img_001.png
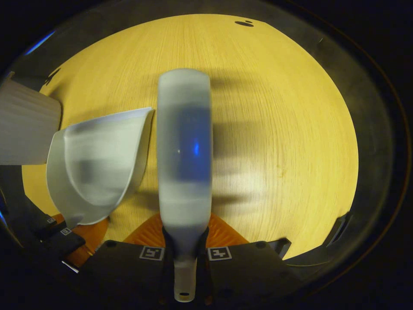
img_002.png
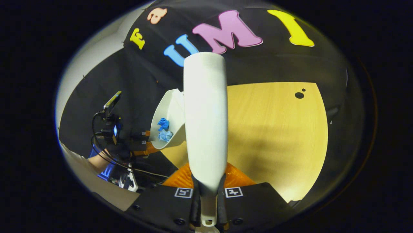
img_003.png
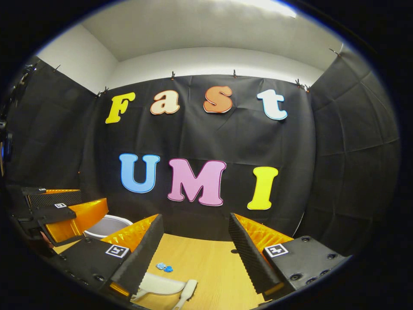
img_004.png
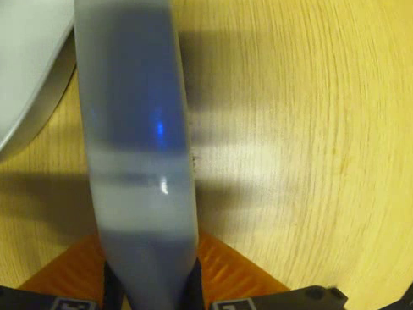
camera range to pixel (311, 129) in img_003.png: 0.906 metres.
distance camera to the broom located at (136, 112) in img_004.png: 0.079 metres.
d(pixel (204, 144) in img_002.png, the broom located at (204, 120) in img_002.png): 0.023 metres.
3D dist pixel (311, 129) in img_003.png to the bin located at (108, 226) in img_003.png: 1.547 metres.
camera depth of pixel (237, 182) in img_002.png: 0.077 metres.
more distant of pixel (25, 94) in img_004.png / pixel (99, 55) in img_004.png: Pixel (25, 94) in img_004.png.
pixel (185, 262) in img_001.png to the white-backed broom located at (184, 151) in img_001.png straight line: 0.115 metres.
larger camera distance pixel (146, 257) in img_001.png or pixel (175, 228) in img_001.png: Pixel (175, 228) in img_001.png.
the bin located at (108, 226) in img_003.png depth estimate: 0.433 metres.
